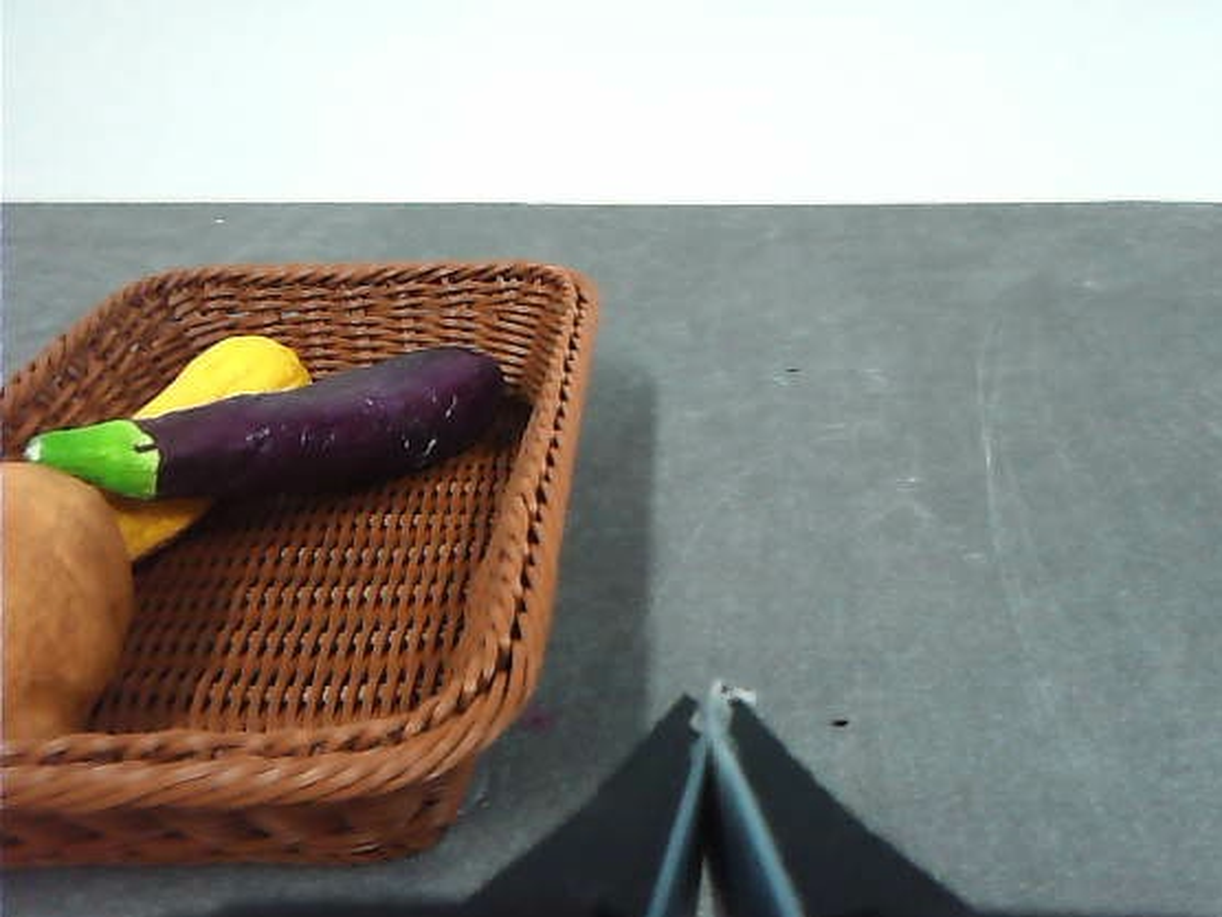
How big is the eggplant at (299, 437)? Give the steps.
Physical size ~ 14.7 cm
Edge pixels: (94, 483), (502, 393)
Apparent size = sqrt((502 - 94)**2 + (483 - 393)**2) = 418 px
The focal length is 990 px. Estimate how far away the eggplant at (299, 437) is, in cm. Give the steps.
Distance = focal length * physical size / apparent size = 990 * 14.7 / 418 = 34.8 cm
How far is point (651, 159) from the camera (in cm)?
68.2
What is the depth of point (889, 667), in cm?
31.2
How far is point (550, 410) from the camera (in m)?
0.30
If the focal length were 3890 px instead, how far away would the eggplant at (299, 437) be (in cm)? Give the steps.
Distance = focal length * physical size / apparent size = 3890 * 14.7 / 418 = 136.8 cm
